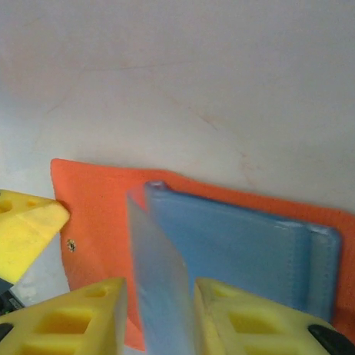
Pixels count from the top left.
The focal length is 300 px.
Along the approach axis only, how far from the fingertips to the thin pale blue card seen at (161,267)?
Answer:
That'd be 34 mm.
